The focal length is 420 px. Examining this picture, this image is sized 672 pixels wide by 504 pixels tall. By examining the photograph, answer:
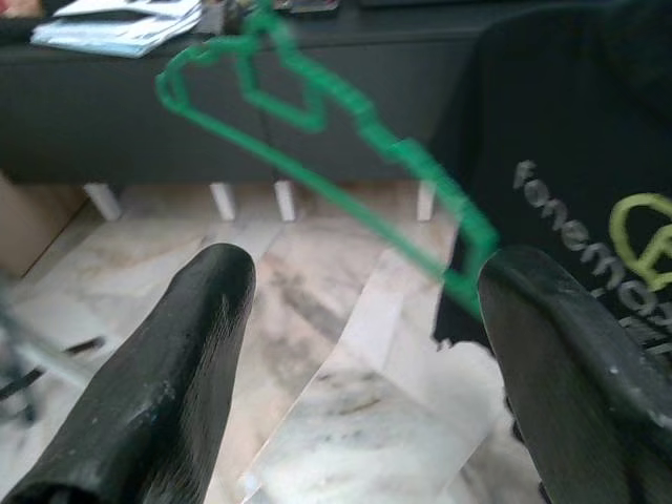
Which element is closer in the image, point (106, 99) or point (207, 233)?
point (106, 99)

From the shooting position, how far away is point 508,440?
2.564 ft

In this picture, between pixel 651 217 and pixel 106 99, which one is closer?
pixel 651 217

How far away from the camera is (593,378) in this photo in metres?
0.062

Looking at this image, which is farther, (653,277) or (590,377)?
(653,277)

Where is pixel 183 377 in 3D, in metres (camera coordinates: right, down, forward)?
(-0.022, 0.018, 0.060)

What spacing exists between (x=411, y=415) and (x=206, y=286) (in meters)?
0.831

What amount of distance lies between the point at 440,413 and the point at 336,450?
21.4cm

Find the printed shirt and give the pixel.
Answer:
(588, 209)

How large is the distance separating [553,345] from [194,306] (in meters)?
0.060

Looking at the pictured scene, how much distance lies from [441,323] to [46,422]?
32.95 inches

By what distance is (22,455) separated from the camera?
0.835 metres

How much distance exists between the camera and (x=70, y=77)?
86.9cm

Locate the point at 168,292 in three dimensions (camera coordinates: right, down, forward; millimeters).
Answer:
(-31, 7, 77)

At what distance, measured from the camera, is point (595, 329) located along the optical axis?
66 millimetres

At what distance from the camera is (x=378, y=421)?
2.720 feet

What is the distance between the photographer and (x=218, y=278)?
82mm

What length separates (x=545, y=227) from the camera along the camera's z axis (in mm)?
404
